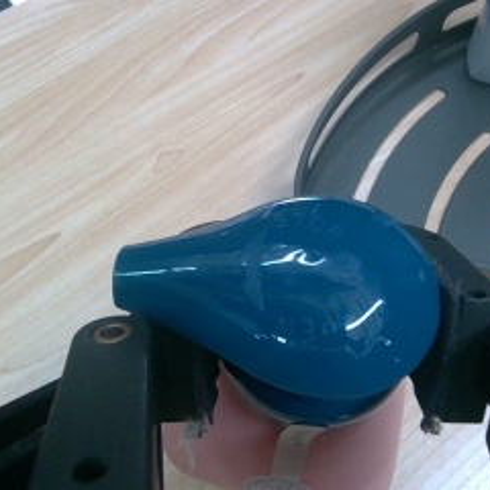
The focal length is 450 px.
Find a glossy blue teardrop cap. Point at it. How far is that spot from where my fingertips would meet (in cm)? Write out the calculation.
Where the fingertips would meet: pixel (303, 274), depth ≈ 11.4 cm
Glossy blue teardrop cap: pixel (282, 286), depth ≈ 7.4 cm
Ahead = object depth - fingertip depth = 7.4 - 11.4 = -4.0 cm
Right of the fingertips ≈ -0.7 cm
Down from the fingertips ≈ -0.1 cm
Total distance = √(ahead² + right² + down²) = √((-4.0)² + (-0.7)² + (-0.1)²) = 4.1 cm
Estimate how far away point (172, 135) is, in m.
0.268
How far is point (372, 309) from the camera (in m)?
0.074
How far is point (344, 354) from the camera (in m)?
0.073
